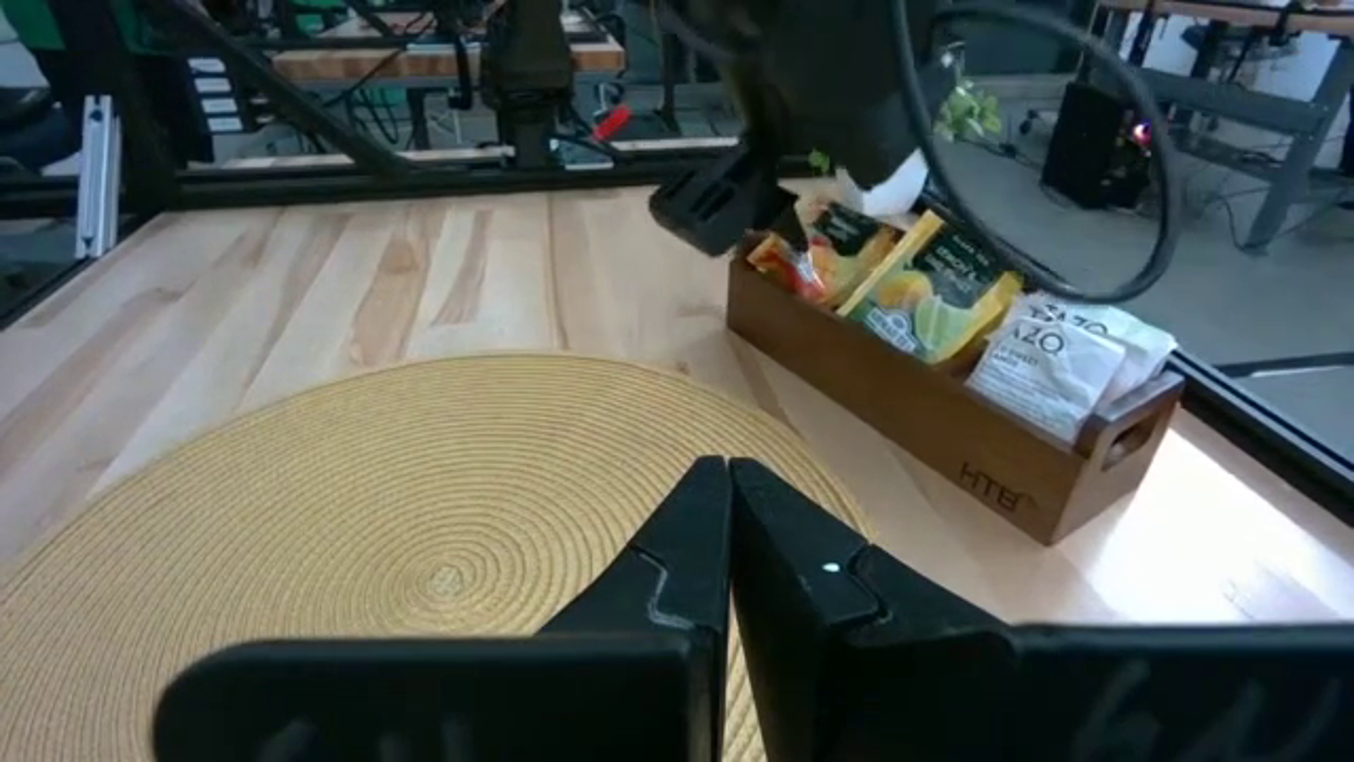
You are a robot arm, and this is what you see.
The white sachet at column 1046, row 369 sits 11.3 inches from the camera.
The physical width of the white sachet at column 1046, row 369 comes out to 1.9 inches.
